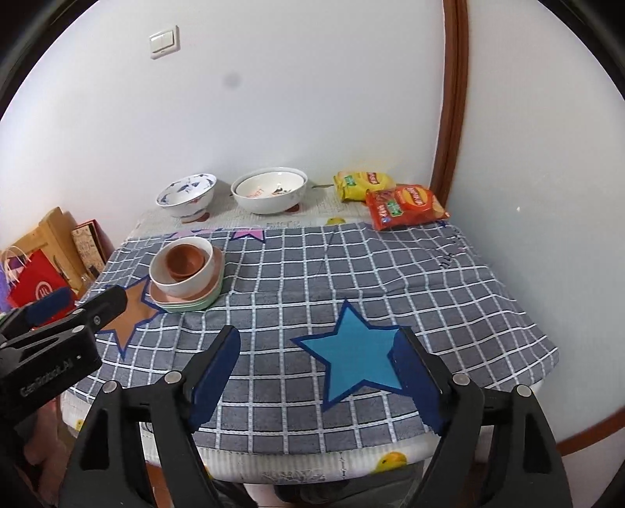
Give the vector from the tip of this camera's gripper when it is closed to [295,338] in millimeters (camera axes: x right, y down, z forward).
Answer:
(-33, 68, 208)

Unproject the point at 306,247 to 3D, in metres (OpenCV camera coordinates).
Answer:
(-0.021, -0.038, 0.482)

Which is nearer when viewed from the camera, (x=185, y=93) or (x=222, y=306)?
(x=222, y=306)

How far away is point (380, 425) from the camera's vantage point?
0.242 meters

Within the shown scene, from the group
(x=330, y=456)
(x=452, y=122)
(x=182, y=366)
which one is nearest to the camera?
(x=330, y=456)

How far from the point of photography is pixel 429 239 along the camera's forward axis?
1.647 ft

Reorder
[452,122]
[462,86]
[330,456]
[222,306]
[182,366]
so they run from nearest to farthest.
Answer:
1. [330,456]
2. [182,366]
3. [222,306]
4. [462,86]
5. [452,122]

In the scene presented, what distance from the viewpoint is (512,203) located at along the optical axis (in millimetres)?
427

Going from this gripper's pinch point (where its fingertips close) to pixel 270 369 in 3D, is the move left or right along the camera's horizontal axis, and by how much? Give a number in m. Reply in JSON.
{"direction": "left", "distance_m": 0.065}

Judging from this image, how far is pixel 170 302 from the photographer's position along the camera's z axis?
347 millimetres

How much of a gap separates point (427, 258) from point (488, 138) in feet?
1.304

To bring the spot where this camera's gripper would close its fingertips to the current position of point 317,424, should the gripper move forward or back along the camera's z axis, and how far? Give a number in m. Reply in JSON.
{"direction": "forward", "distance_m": 0.119}

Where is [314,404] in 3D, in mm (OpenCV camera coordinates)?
(-3, 173, 267)

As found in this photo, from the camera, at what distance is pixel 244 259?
0.465 metres

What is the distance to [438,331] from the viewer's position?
0.332m

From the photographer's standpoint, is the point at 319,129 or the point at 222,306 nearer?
the point at 222,306

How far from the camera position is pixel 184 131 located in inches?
21.05

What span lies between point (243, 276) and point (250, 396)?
221mm

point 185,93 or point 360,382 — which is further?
point 185,93

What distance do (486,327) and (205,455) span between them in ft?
1.499

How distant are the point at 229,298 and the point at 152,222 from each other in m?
0.450

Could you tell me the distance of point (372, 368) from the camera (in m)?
0.299

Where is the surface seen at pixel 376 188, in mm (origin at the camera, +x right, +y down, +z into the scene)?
(158, -205, 601)

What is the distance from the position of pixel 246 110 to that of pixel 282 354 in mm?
604

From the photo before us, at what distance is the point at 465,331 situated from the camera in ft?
1.074

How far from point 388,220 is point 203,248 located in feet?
1.239

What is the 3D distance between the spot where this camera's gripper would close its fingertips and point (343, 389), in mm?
198
